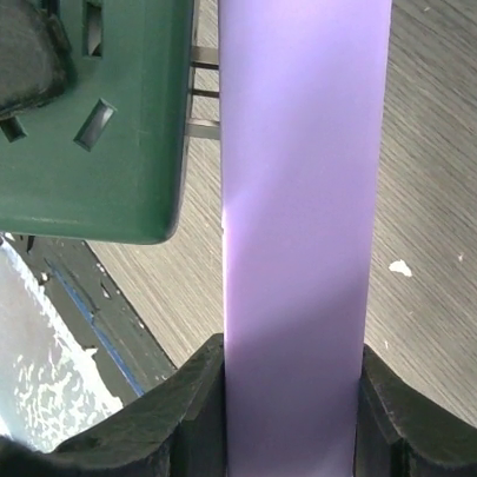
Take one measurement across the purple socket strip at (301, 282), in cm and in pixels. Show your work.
Real size ≈ 3.0 cm
Endpoints: (224, 282), (368, 282)
Apparent size = 368 - 224 = 144 px
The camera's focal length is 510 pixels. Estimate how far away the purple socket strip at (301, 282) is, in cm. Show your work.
Depth = focal length × real size / apparent size = 510 × 3.0 / 144 = 10.6 cm
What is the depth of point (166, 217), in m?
0.090
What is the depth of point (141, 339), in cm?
38.2
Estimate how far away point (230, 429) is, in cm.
11.8
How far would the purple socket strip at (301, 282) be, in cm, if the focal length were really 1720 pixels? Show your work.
Depth = focal length × real size / apparent size = 1720 × 3.0 / 144 = 35.8 cm
